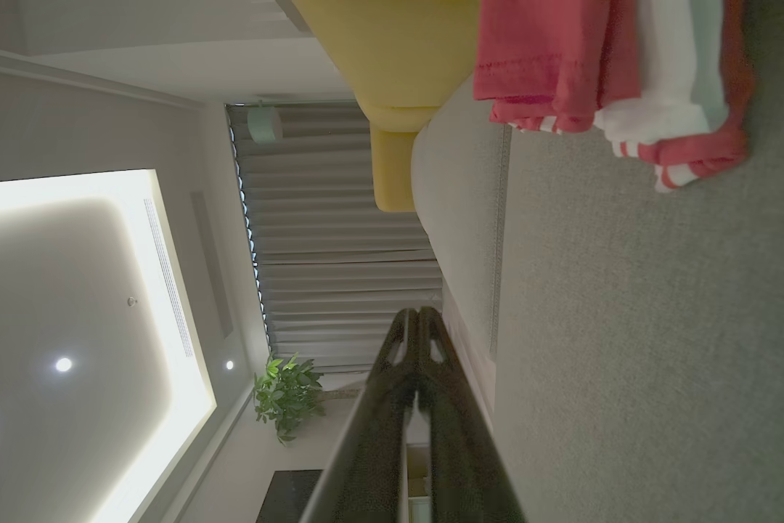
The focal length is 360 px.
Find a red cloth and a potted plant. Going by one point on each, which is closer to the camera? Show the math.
Red cloth: pixel (576, 57), depth ≈ 12.4 cm
Potted plant: pixel (286, 389), depth ≈ 330.5 cm
Compare the depths: 12.4 < 330.5
Answer: red cloth
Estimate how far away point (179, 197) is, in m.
2.954
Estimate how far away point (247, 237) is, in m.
3.592
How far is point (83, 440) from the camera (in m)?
2.022
